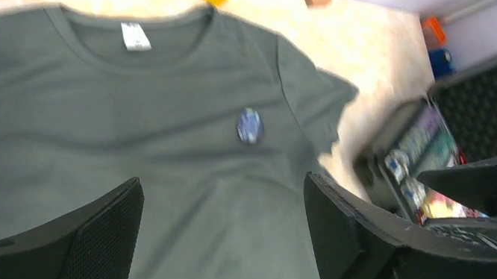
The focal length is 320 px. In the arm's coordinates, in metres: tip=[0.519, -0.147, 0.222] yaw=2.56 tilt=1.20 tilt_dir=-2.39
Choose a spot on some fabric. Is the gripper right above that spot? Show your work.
Fabric: at (51, 114)
Where the gripper would land: (122, 207)
Offset right in the image ≈ -0.072 m
Offset up in the image ≈ 0.080 m
Image right, in the arm's axes = (cos(yaw), sin(yaw)) = (cos(2.56), sin(2.56)) = (-0.836, 0.549)
Image up, in the arm's axes = (-sin(yaw), cos(yaw)) = (-0.549, -0.836)
Move = offset right × image right + offset up × image up = -0.072 × (-0.836, 0.549) + 0.080 × (-0.549, -0.836) = (0.016, -0.106) m
Target = tip + move = (0.519, -0.147) + (0.016, -0.106) = (0.535, -0.253) m
Length of the move = √(0.016² + (-0.106)²) = 0.107 m
Lined up (within 0.02 m)? 0.107 ≥ 0.02, so no
